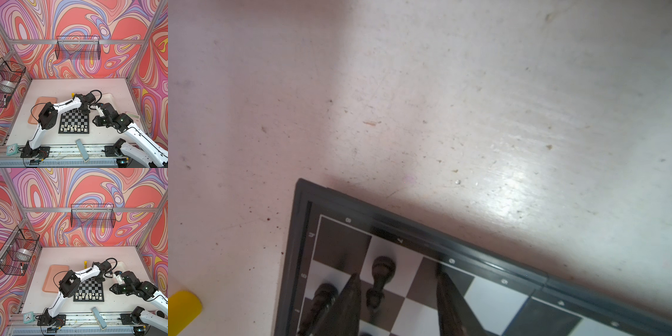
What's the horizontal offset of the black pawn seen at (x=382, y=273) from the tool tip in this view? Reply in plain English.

7 mm to the left to line up with the black pawn seen at (x=382, y=273).

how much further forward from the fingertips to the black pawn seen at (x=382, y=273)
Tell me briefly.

It's 6 mm.

